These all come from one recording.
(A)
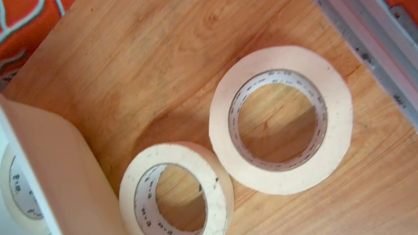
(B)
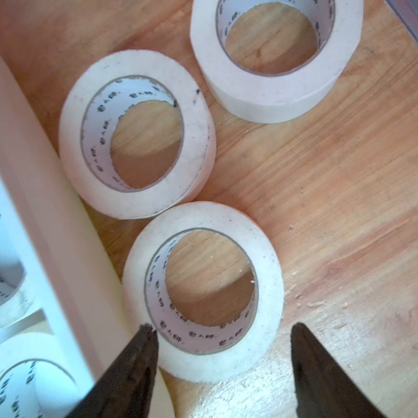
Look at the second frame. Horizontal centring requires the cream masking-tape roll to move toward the right.
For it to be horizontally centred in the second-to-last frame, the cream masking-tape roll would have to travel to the left.
